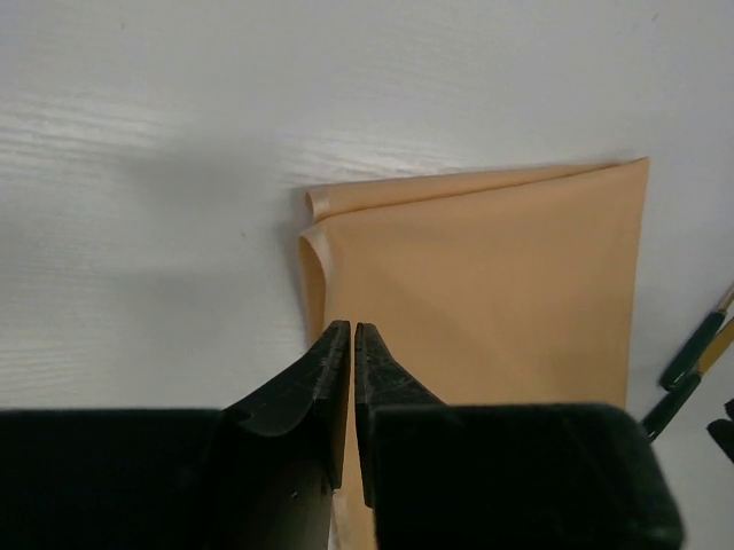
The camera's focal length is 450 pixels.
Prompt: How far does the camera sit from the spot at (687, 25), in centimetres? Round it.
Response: 30 cm

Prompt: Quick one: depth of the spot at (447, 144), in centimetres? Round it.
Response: 26 cm

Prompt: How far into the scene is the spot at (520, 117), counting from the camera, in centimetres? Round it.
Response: 27 cm

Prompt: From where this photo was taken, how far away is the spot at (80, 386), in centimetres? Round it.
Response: 21 cm

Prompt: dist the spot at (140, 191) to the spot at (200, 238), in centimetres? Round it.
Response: 3 cm

